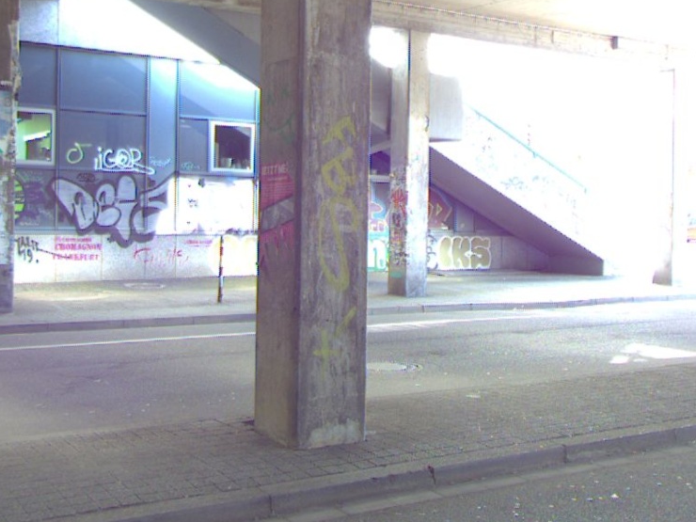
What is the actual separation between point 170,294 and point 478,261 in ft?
31.5

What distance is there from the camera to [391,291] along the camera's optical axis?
15.6 meters

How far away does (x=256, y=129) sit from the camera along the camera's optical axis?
5494 mm

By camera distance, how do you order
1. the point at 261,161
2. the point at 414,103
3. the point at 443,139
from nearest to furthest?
the point at 261,161 < the point at 414,103 < the point at 443,139

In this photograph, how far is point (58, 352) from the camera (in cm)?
921

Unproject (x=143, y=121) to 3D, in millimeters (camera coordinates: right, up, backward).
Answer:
(-3840, 2503, -17006)

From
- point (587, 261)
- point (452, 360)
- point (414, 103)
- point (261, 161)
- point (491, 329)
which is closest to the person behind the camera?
point (261, 161)

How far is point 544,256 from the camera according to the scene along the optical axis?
75.1 ft

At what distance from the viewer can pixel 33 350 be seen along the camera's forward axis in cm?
924

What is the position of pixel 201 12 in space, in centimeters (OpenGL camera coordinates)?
(-238, 386, -1468)

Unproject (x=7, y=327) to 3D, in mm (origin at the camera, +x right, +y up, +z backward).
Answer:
(-4200, -783, -11236)

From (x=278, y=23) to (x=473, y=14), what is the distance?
12065 mm

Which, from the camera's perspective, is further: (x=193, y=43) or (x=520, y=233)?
(x=520, y=233)

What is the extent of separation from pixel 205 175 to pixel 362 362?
972cm

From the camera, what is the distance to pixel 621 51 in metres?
18.9

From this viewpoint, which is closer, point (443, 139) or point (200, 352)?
point (200, 352)

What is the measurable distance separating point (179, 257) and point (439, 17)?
648 cm

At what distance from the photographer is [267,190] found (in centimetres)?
543

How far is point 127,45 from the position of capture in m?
16.7

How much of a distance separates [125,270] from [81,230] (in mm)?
1122

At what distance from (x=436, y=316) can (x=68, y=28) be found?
836cm

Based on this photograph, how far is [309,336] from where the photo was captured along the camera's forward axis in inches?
208

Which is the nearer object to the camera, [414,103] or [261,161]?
[261,161]
